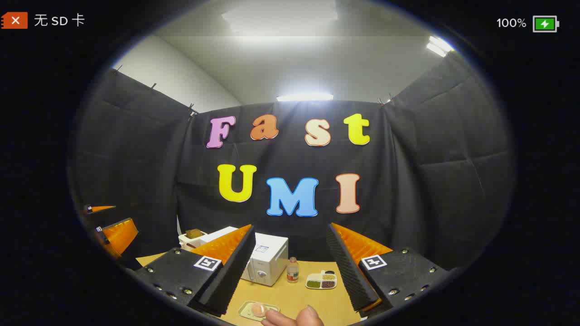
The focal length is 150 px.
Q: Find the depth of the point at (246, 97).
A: Depth: 279.1 centimeters.
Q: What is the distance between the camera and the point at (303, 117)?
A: Estimated at 104.2 centimeters.
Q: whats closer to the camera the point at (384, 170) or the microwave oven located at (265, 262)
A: The microwave oven located at (265, 262), by the look of it.
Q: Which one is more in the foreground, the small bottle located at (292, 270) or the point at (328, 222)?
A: The small bottle located at (292, 270) is closest.
